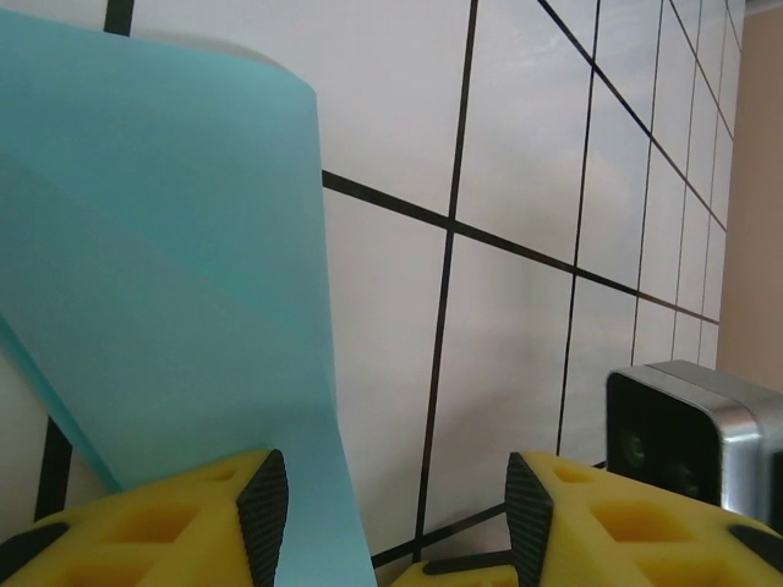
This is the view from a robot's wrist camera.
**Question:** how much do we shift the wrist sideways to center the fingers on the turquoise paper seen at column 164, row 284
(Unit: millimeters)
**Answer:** Left: 43mm

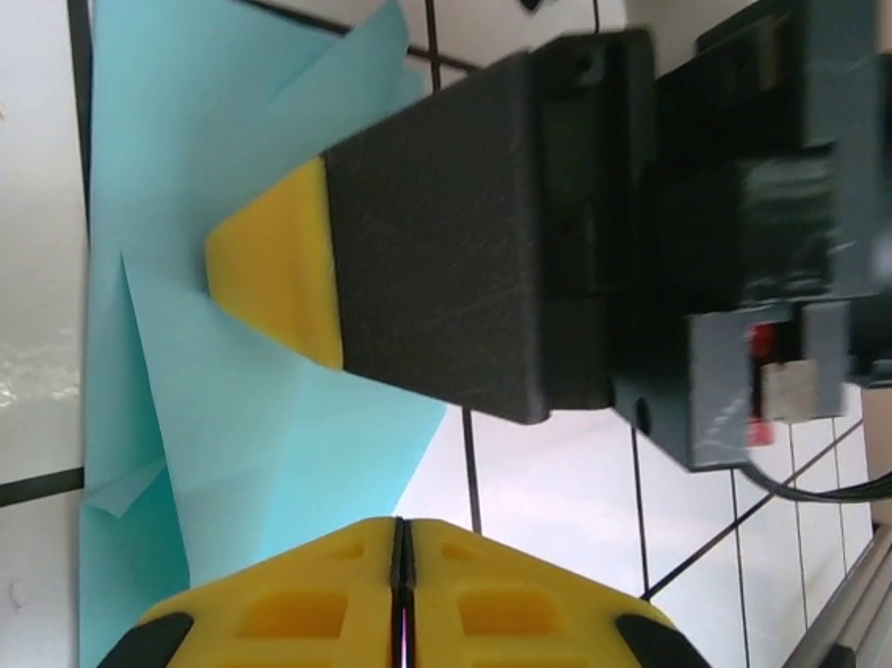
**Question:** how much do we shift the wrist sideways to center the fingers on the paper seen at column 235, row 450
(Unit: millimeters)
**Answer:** Left: 37mm

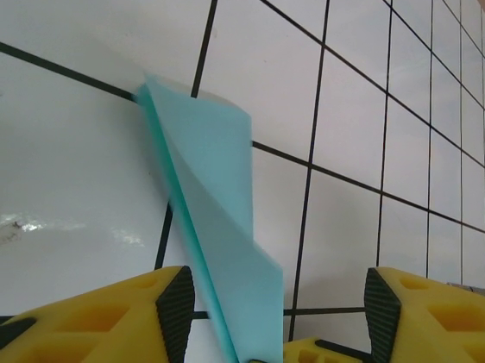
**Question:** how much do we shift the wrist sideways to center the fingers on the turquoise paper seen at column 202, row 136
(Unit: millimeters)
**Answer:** Left: 42mm

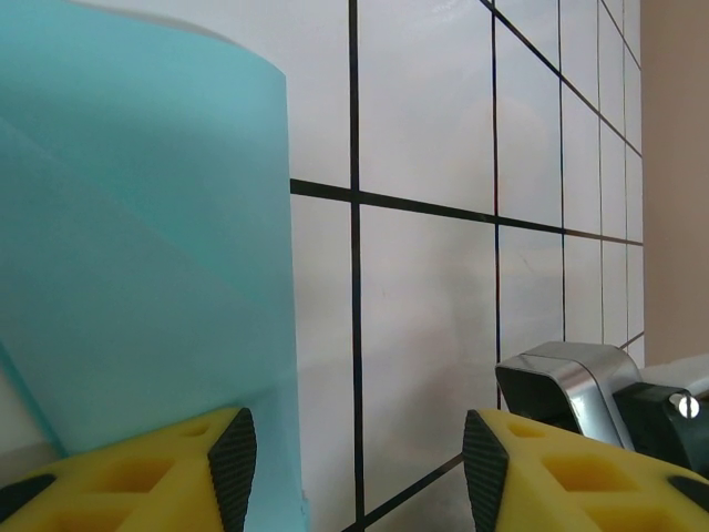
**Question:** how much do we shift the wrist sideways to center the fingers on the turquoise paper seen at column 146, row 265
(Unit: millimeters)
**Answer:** Left: 43mm

